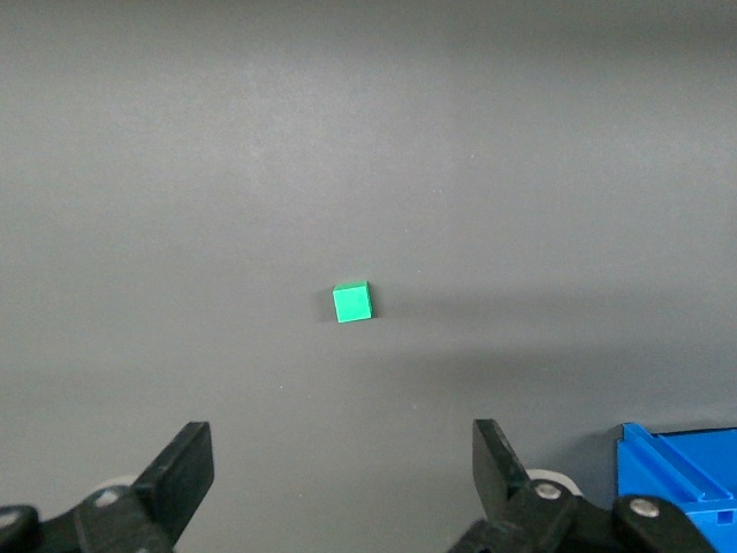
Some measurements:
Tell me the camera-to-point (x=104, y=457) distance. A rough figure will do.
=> 547 mm from the camera.
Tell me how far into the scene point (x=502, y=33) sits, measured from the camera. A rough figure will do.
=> I'd say 457 mm.
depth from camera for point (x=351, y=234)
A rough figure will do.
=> About 496 mm from the camera.
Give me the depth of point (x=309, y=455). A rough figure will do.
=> About 542 mm from the camera.
